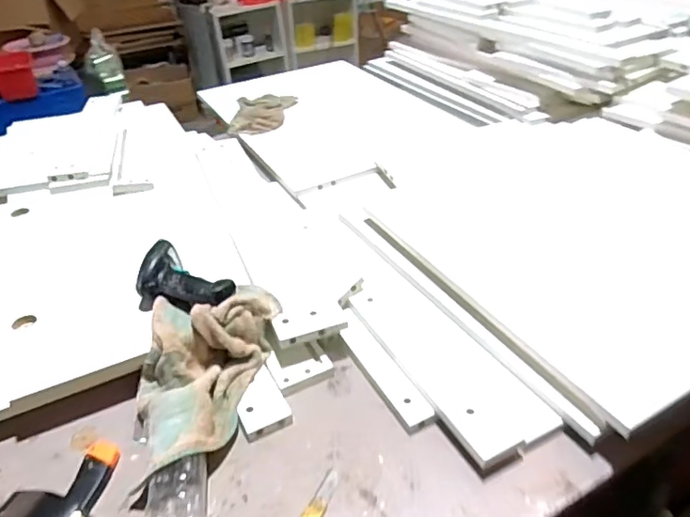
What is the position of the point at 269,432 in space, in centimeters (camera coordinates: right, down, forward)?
(-9.6, 22.2, 69.3)

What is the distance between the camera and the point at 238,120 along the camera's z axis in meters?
1.40

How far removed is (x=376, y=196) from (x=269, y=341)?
44.4 centimetres

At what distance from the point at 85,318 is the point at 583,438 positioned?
27.34 inches

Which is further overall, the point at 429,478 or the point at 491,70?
the point at 491,70

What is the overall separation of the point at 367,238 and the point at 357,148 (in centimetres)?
38.3

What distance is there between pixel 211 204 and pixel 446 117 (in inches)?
25.60

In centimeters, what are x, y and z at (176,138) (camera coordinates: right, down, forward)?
(-40.0, -28.4, 129.2)

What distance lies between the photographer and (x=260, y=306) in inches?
30.12

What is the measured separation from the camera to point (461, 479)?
2.051 ft

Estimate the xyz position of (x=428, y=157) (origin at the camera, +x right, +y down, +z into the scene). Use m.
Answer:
(0.184, -0.223, 1.204)

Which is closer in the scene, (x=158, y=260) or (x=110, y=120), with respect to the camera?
(x=158, y=260)

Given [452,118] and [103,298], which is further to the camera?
[452,118]

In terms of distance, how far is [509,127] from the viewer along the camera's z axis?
4.241ft

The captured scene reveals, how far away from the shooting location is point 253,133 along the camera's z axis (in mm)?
1365

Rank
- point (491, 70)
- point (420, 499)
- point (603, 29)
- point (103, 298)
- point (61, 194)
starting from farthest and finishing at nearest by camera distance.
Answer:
point (491, 70)
point (603, 29)
point (61, 194)
point (103, 298)
point (420, 499)

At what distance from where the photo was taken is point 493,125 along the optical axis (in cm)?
132.2

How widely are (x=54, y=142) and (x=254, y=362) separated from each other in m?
0.83

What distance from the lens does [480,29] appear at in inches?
56.82

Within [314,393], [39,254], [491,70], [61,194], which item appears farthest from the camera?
[491,70]

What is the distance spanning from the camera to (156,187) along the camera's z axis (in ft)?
3.57

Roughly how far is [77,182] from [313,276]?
566 millimetres

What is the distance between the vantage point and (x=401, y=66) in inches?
65.19
